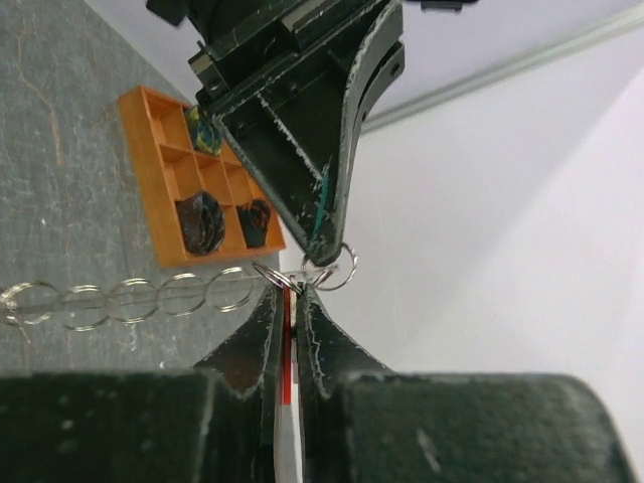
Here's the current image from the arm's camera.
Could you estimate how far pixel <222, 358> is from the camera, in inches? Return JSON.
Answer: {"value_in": 3.2}
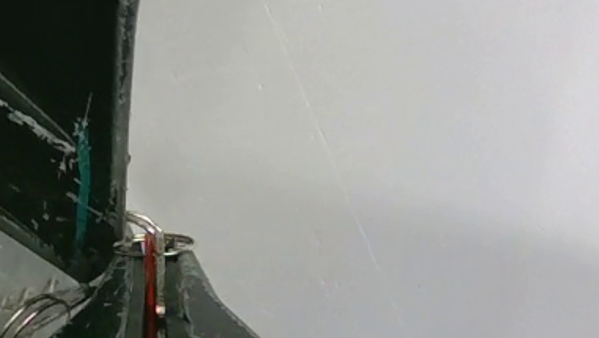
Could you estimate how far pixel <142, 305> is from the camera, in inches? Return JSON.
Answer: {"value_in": 4.2}
